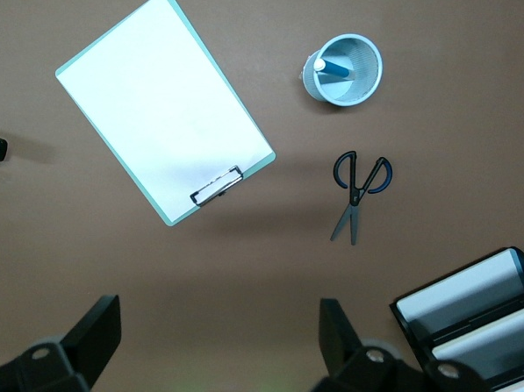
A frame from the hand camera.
Operator: What distance is the blue marker from the robot's fingertips?
A: 348 millimeters B: 528 millimeters C: 801 millimeters D: 1216 millimeters
Robot: A
